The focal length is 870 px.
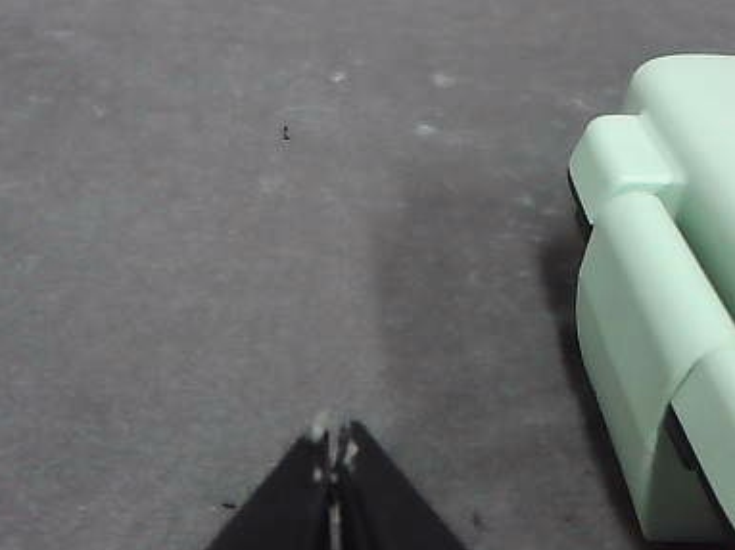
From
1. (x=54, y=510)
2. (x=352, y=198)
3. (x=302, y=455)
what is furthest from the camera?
(x=352, y=198)

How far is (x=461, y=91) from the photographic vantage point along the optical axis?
1.672 feet

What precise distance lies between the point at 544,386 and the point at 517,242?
0.296 ft

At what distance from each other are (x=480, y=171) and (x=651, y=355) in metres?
0.214

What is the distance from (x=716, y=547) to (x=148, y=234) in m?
0.243

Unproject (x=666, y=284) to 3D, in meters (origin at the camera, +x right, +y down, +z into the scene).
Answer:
(0.080, 0.002, 0.236)

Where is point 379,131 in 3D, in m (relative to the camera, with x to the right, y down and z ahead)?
(0.006, -0.077, 0.461)

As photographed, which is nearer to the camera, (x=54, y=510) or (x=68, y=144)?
(x=54, y=510)

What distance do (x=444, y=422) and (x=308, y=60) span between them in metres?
0.313

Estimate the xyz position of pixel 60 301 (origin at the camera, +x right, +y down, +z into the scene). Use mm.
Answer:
(-117, 10, 329)

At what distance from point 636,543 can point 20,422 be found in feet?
0.629

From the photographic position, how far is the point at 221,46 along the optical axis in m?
0.548

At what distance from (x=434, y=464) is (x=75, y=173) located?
0.763 ft

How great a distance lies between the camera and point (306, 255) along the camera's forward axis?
36.3 centimetres

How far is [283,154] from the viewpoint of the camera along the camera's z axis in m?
0.435

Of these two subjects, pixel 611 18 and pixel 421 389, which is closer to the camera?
pixel 421 389

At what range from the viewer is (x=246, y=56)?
1.765 ft

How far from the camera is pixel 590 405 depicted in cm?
30.2

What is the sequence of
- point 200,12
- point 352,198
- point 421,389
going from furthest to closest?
point 200,12
point 352,198
point 421,389

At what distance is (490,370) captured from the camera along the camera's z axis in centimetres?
31.3

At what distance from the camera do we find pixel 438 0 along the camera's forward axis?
0.647 meters

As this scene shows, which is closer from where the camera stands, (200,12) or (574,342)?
(574,342)

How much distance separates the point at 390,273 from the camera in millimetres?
358
